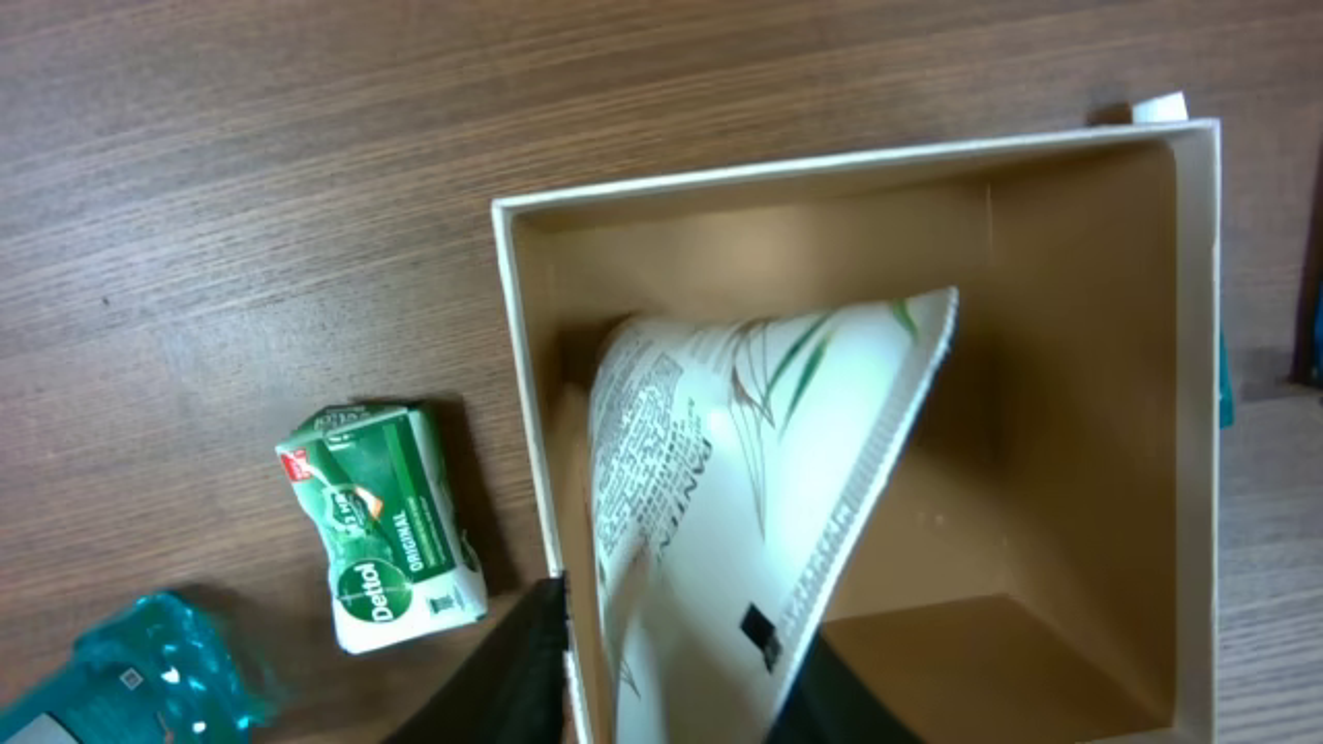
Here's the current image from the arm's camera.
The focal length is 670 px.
To fit around the packet near (x=360, y=455), the fingers should spread 1.9 in.
Relative to the camera, the blue bottle sits at a depth of 9.4 in.
The distance from the camera to the box near (x=1022, y=623) is 10.7 in.
